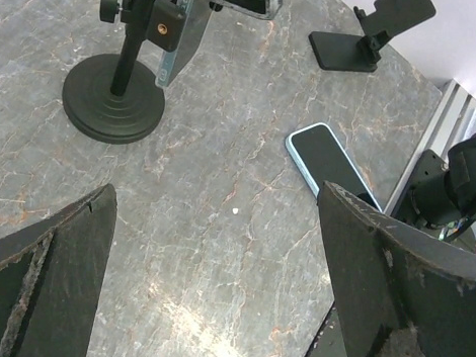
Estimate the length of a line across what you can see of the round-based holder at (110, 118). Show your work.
True size: about 10.8 cm
Edges: (65, 82), (161, 116)
Size in pixels = sqrt((161 - 65)^2 + (116 - 82)^2) = 102 px
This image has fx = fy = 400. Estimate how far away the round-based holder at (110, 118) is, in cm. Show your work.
Depth = focal length * true size / size in pixels = 400 * 10.8 / 102 = 42.4 cm
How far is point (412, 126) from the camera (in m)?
0.628
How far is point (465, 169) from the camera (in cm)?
45.1
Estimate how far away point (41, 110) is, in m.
0.414
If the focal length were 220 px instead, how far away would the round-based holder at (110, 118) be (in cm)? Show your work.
Depth = focal length * true size / size in pixels = 220 * 10.8 / 102 = 23.3 cm
